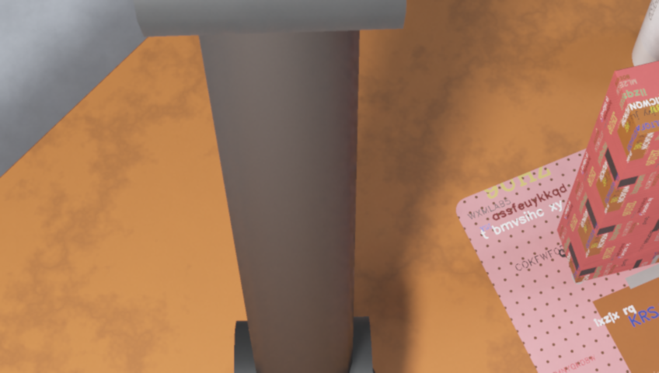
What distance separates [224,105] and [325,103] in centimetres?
4.7

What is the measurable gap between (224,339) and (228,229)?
0.102 m

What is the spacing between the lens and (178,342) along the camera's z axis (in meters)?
1.206

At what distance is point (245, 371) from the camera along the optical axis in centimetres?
104.7

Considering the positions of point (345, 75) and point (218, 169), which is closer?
point (345, 75)

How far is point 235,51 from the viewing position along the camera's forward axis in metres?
0.593

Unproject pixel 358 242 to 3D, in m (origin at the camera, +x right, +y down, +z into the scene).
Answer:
(0.026, 0.050, 1.243)

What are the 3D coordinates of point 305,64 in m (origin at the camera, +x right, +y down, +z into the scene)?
(-0.010, -0.052, 0.600)

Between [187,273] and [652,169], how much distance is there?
0.423 m

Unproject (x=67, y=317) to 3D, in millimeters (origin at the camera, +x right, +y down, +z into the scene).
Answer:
(-226, 113, 1216)

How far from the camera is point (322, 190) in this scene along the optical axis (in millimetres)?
717

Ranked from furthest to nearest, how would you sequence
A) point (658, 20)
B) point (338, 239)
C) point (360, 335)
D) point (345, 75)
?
point (658, 20) → point (360, 335) → point (338, 239) → point (345, 75)

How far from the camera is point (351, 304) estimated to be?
3.040 feet

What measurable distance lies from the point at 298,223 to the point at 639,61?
64.8cm

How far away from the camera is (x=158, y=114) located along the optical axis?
1.297 metres

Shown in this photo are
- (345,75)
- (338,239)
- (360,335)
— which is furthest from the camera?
(360,335)

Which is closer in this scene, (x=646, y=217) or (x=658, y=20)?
(x=646, y=217)

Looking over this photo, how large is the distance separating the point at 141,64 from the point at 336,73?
2.365ft

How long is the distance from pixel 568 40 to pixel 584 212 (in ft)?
0.799

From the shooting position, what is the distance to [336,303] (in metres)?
0.874

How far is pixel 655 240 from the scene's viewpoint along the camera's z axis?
1.176 metres

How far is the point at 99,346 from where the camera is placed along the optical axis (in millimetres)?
1205
